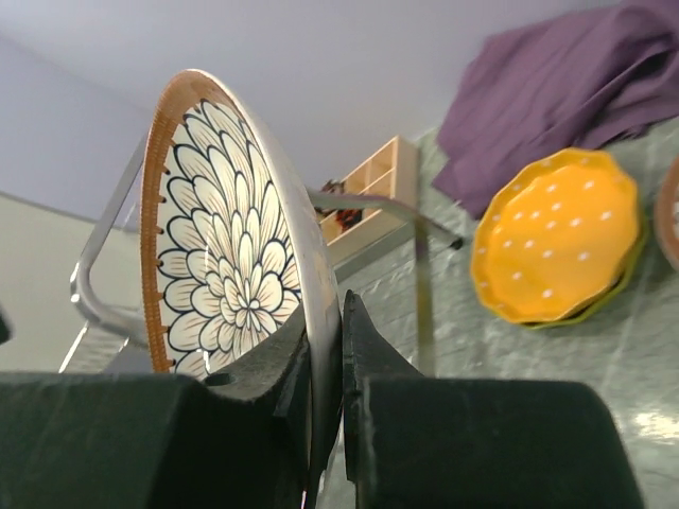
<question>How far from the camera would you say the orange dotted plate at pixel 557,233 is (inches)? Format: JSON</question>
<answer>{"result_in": 17.2}</answer>
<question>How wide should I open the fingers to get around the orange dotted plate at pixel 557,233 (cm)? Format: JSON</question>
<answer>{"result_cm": 18.9}</answer>
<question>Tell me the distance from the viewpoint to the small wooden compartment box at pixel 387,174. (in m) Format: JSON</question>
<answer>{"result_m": 0.744}</answer>
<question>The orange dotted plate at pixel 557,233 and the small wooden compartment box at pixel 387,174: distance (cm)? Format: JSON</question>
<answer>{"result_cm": 36.1}</answer>
